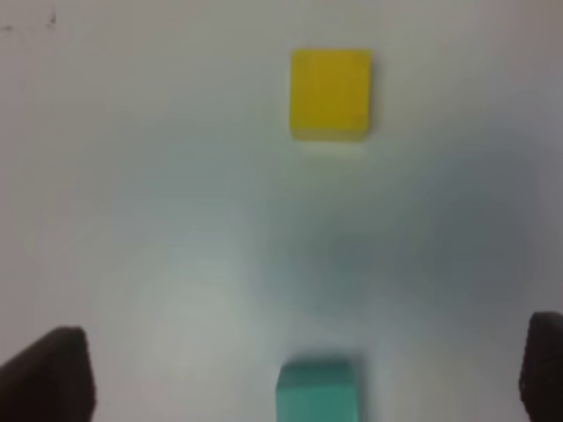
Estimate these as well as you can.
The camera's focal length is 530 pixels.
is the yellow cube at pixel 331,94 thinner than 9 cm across Yes
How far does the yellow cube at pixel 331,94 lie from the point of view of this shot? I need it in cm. Approximately 27.3 cm
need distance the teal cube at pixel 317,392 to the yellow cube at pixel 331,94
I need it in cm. Approximately 14.9 cm
